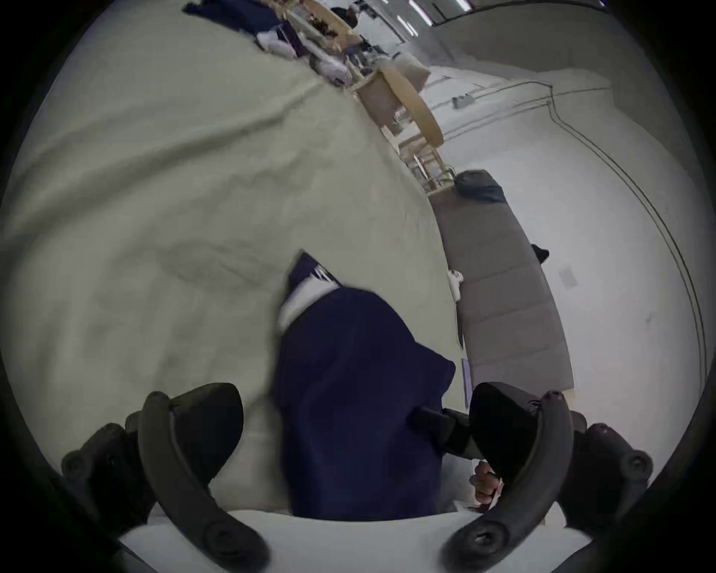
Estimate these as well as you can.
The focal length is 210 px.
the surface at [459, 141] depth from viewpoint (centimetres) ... 275.4
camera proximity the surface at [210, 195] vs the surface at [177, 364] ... surface at [177, 364]
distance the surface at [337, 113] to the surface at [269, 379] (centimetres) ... 46.8
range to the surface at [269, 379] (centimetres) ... 11.9
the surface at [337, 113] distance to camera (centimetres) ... 33.7
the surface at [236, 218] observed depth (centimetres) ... 12.1
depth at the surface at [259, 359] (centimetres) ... 11.8
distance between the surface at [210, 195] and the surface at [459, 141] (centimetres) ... 400.0
